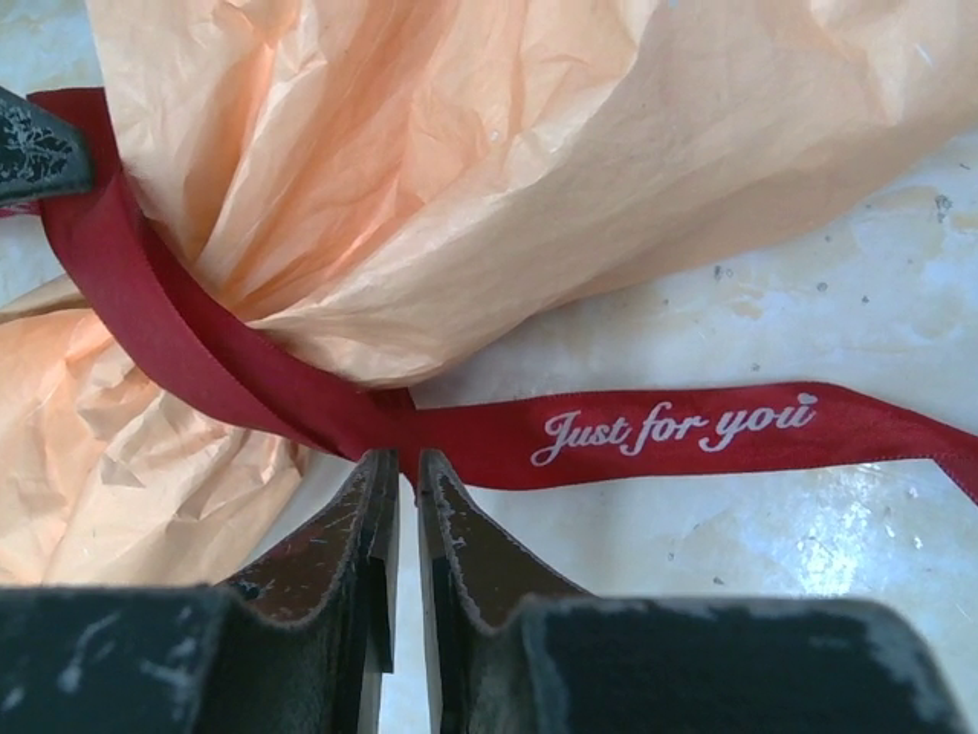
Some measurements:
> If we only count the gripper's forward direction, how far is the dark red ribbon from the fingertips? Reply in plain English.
2.0 cm along the approach axis.
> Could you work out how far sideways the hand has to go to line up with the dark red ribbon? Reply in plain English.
I'd say 4.7 cm to the right.
